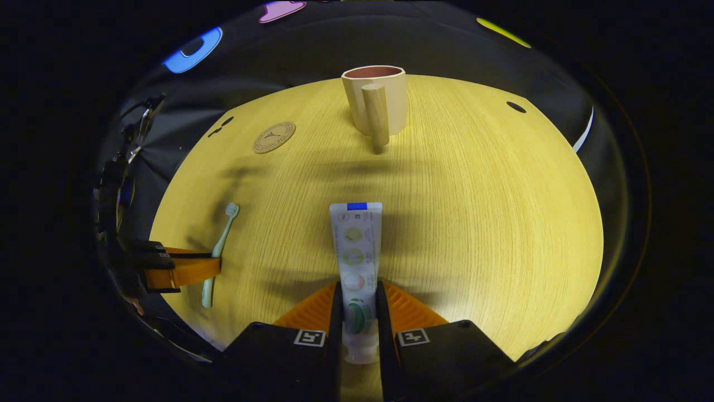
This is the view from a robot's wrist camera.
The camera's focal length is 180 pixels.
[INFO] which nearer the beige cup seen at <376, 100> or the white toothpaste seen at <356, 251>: the white toothpaste
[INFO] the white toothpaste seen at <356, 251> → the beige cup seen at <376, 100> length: 15.1 centimetres
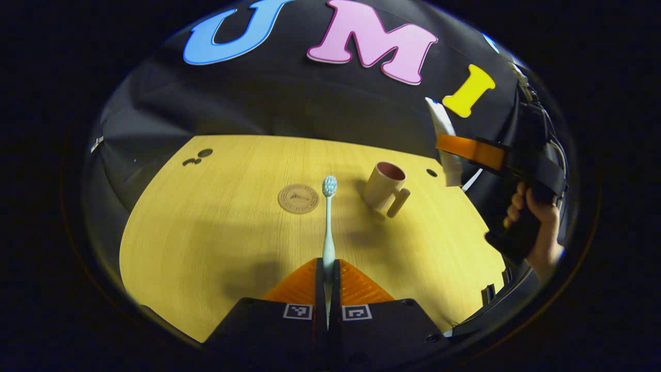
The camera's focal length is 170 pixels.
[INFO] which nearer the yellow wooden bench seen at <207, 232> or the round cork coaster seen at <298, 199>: the yellow wooden bench
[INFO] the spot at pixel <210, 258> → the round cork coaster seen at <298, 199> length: 22.3 centimetres
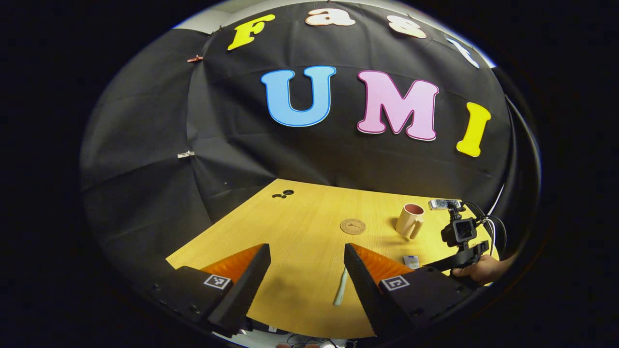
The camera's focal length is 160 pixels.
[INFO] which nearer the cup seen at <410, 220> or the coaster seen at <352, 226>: the cup
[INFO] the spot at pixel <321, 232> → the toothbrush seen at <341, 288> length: 21.7 centimetres
